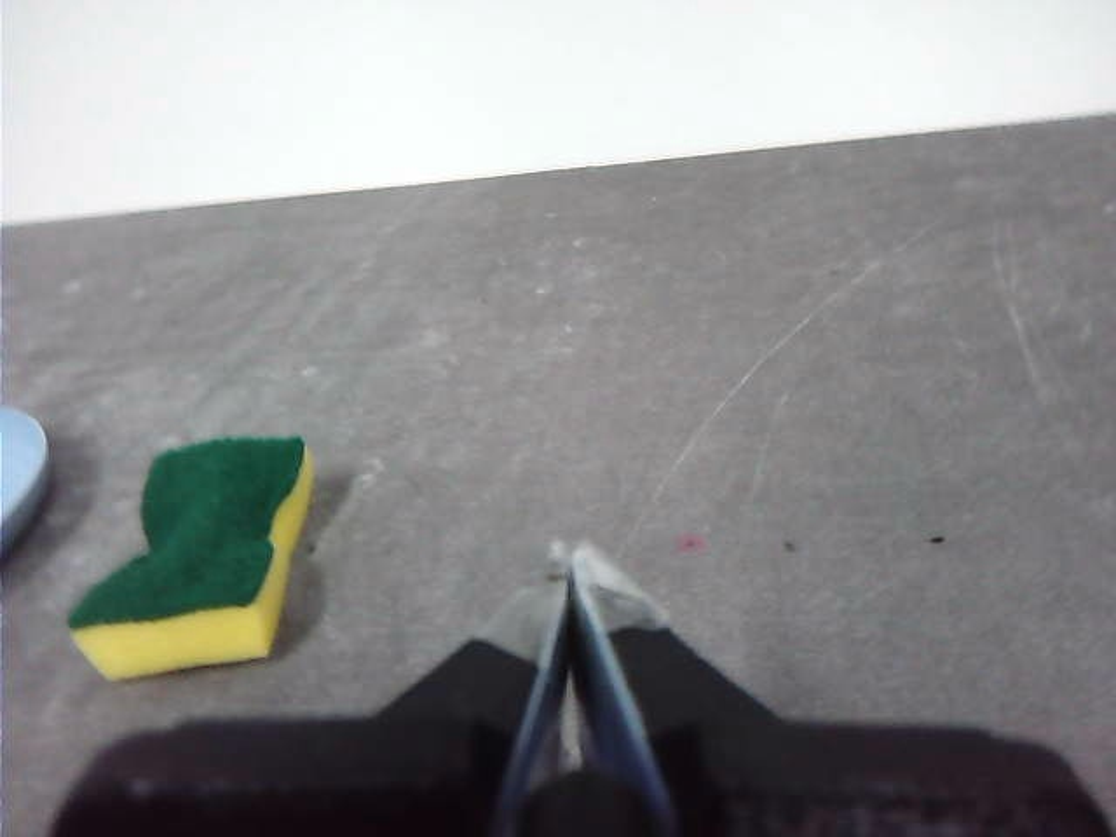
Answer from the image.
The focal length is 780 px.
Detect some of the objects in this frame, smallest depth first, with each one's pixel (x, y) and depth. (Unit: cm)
green and yellow sponge: [222, 520], 30.2 cm
light blue plate: [23, 447], 40.2 cm

